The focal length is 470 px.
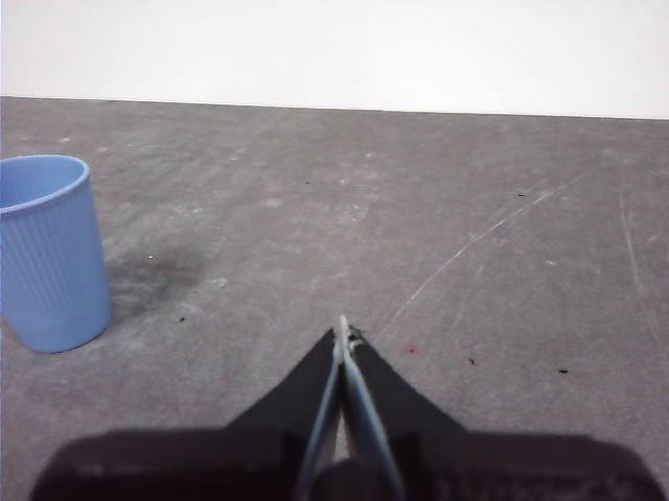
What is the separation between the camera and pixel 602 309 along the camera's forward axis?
327 millimetres

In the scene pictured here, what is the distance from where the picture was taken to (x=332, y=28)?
2.277 feet

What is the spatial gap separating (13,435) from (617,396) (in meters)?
0.329

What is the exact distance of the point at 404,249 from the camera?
15.66 inches

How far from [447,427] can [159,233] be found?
1.297ft

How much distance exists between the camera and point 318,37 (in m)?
0.704

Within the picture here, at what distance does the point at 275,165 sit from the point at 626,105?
0.509 meters

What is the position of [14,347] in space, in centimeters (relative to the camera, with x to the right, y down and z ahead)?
(-21.3, 6.4, 30.6)

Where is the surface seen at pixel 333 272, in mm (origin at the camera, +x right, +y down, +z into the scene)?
(-7, 19, 372)

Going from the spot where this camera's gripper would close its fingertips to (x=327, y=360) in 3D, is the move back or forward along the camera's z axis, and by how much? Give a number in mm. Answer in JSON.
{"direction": "back", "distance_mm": 27}

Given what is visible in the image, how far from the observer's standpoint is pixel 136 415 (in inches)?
10.23

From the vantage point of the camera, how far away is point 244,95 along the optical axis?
773 mm

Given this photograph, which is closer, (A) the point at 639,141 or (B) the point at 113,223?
(B) the point at 113,223

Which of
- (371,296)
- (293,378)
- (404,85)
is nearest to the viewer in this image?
(293,378)

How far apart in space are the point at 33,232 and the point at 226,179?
0.952 feet

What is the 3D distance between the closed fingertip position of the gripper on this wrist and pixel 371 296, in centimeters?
21.3

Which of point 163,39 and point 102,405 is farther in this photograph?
point 163,39

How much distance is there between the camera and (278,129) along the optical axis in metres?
0.669

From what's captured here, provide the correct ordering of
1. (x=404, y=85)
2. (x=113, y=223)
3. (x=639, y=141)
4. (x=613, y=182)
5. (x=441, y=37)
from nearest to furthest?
1. (x=113, y=223)
2. (x=613, y=182)
3. (x=639, y=141)
4. (x=441, y=37)
5. (x=404, y=85)

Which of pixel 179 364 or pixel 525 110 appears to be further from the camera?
pixel 525 110

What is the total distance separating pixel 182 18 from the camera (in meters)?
0.725

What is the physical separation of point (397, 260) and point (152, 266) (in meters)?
0.199

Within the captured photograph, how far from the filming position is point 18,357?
0.298 m

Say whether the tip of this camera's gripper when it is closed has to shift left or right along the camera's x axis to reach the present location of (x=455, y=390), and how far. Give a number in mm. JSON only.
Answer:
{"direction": "right", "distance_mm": 64}

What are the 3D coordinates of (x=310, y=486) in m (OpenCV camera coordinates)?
(-0.006, 0.042, 0.084)

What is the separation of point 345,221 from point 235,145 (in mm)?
255

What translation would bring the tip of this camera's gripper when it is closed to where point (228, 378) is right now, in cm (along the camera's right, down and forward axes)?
(-6.8, 5.1, 14.8)
